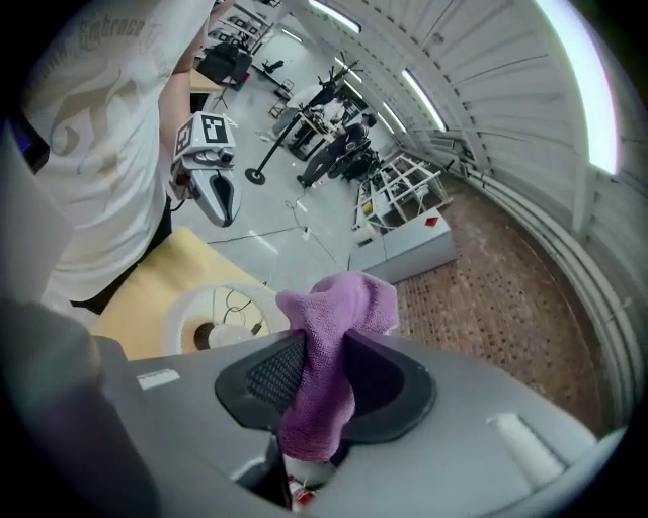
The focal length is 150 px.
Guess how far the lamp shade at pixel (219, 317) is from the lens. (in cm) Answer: 39.6 centimeters
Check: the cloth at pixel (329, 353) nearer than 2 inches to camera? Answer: no
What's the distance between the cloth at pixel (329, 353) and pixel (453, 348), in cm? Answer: 180.9 centimeters
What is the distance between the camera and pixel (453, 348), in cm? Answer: 110.5 centimeters
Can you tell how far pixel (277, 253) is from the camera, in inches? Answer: 61.1 inches
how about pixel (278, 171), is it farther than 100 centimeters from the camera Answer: yes
